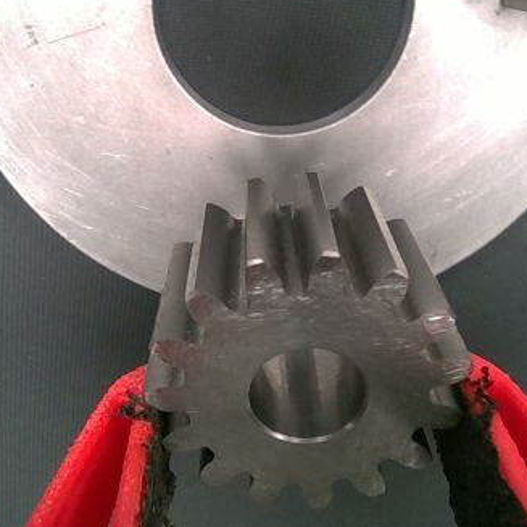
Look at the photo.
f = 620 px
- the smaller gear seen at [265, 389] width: 0.04 metres
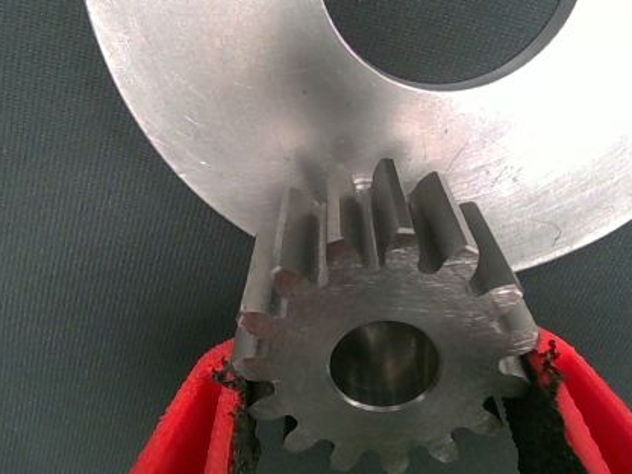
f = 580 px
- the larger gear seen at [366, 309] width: 0.04 metres
